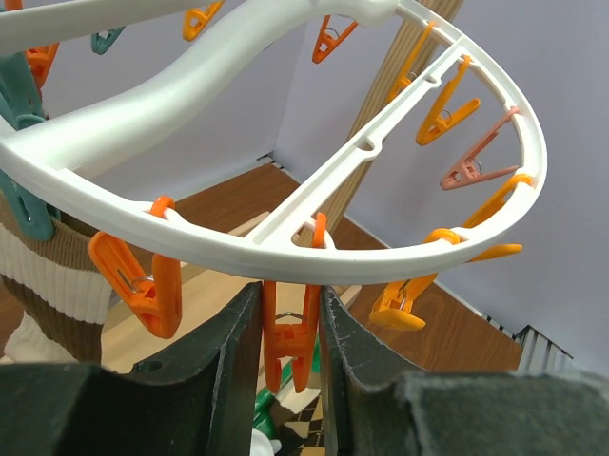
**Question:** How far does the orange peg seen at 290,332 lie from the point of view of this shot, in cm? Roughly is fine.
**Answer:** 14 centimeters

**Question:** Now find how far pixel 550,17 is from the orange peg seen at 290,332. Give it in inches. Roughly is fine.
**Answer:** 26 inches

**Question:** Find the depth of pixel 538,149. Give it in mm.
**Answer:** 210 millimeters

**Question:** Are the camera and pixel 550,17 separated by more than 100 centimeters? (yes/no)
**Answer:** no

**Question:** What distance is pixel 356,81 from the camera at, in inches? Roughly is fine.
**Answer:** 31 inches

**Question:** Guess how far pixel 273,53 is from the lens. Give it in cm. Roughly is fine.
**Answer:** 78 centimeters

